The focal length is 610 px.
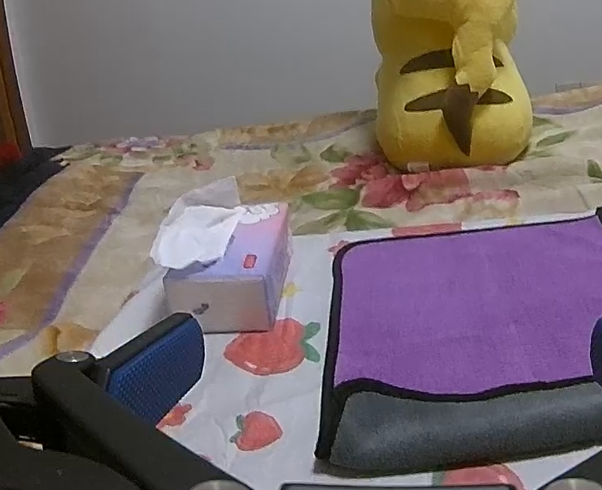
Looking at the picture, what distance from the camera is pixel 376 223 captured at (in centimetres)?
74.6

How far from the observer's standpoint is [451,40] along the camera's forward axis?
795 millimetres

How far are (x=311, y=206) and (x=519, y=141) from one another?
32.7cm

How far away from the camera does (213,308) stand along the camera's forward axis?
0.518 meters

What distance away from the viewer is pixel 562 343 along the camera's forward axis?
1.420 feet

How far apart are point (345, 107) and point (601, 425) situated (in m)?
1.647

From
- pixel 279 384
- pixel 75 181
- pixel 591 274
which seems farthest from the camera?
pixel 75 181

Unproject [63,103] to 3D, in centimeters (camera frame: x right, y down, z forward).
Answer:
(-84.5, -46.7, 195.6)

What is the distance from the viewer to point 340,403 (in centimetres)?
37.4

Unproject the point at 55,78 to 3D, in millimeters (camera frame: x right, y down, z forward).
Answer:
(-871, -547, 1916)

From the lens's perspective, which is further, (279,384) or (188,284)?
(188,284)

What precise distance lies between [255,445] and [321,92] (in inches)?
62.98

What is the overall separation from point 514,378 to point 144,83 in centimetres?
175.2

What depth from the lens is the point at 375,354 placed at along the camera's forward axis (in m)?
0.464

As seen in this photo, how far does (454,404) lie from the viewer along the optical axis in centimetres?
38.4

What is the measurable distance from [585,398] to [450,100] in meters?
0.523

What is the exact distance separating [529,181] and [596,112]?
0.338 meters

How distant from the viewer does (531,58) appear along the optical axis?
5.784 feet

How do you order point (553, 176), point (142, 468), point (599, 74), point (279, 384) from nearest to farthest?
1. point (142, 468)
2. point (279, 384)
3. point (553, 176)
4. point (599, 74)

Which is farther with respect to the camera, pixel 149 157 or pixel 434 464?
pixel 149 157

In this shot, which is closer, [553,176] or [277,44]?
[553,176]

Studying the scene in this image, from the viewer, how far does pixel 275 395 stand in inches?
17.30

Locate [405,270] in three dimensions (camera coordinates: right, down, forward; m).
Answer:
(0.100, 0.025, 0.574)
